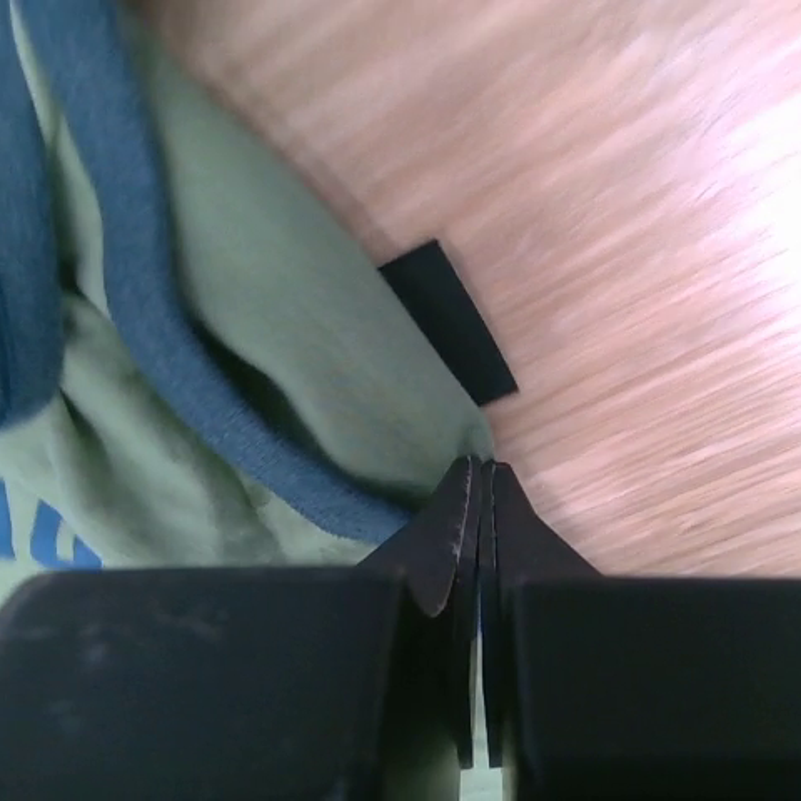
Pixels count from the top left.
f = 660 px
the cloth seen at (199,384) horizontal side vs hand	Left
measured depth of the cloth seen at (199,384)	0.136 metres
